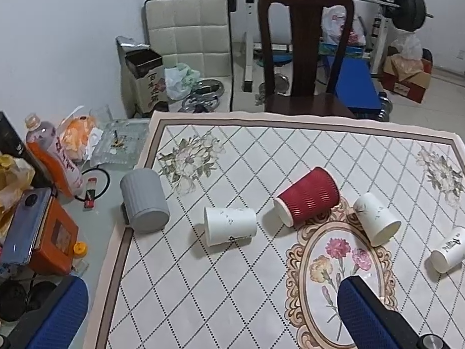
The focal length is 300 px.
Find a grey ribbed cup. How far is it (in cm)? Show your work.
Pixel: (144, 200)
Edges: (134, 169), (152, 232)
Size in pixels = sqrt((152 - 134)^2 + (232 - 169)^2) = 66 px
Physical size ≈ 12.8 cm
Depth = focal length * physical size / size in pixels = 300 * 12.8 / 66 = 58.2 cm
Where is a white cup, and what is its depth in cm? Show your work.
Pixel: (230, 226)
Edges: (205, 226), (257, 223)
Size in pixels = sqrt((257 - 205)^2 + (226 - 223)^2) = 52 px
Physical size ≈ 9.3 cm
Depth = focal length * physical size / size in pixels = 300 * 9.3 / 52 = 53.7 cm
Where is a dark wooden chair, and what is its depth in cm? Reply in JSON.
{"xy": [300, 51], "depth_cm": 119.0}
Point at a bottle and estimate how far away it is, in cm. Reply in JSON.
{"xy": [55, 155], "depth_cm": 56.3}
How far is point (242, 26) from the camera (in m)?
2.108
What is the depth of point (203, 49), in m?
1.355
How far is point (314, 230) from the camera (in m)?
0.566
